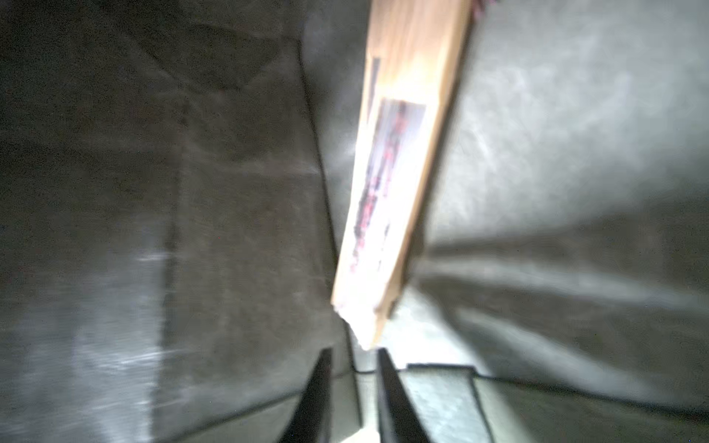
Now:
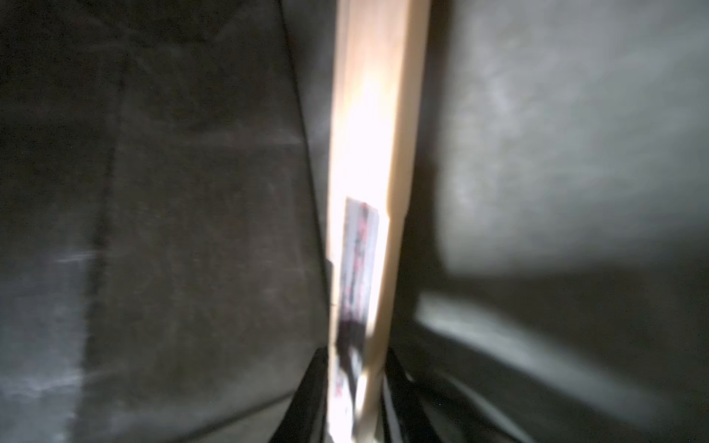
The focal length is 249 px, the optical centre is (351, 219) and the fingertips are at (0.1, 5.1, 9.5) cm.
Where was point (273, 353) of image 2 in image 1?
[302, 347]
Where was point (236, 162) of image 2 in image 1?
[267, 187]
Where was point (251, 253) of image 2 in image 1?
[281, 261]
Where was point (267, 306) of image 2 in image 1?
[296, 306]
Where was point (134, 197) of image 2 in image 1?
[193, 212]
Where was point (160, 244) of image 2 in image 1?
[212, 251]
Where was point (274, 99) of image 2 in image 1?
[297, 137]
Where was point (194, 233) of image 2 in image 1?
[237, 243]
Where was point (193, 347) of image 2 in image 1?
[240, 338]
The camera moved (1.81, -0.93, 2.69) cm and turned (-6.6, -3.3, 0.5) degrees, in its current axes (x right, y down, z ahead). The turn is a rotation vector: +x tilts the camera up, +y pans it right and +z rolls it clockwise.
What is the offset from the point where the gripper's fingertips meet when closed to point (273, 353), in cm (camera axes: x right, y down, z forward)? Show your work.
In image 1: (302, 347)
Lens distortion: small
With the camera's turn undone = (302, 347) rotated by (6.6, 3.3, -0.5) degrees = (320, 312)
Shift in x = 320 − 273 = 47 px
Pixels from centre = 320 − 351 = -31 px
Depth = (focal length × move right − pixels from centre × move ahead) ÷ shift = (249 × 1.81 − (-31) × 2.69) ÷ 47 = (450.69 − (-83.39)) ÷ 47 = 534.08 ÷ 47 = 11.4 cm
Right of the camera ≈ -3.6 cm
Down from the camera ≈ 5.7 cm
From the fingertips = (right, down, depth) − fingertips = (-3.6, 5.7, 11.4) − (0.1, 5.1, 9.5) = (-3.7, 0.6, 1.9) cm
Would the fingertips close on that exact spot? maybe
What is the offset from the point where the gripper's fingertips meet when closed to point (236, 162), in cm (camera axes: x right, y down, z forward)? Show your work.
In image 1: (267, 187)
Lens distortion: small
With the camera's turn undone = (267, 187) rotated by (6.6, 3.3, -0.5) degrees = (281, 159)
Shift in x = 281 − 236 = 45 px
Pixels from centre = 281 − 351 = -70 px
Depth = (focal length × move right − pixels from centre × move ahead) ÷ shift = (249 × 1.81 − (-70) × 2.69) ÷ 45 = (450.69 − (-188.3)) ÷ 45 = 638.99 ÷ 45 = 14.2 cm
Right of the camera ≈ -6.6 cm
Down from the camera ≈ -3.0 cm
From the fingertips = (right, down, depth) − fingertips = (-6.6, -3.0, 14.2) − (0.1, 5.1, 9.5) = (-6.7, -8.1, 4.7) cm
Would the fingertips close on that exact spot? no
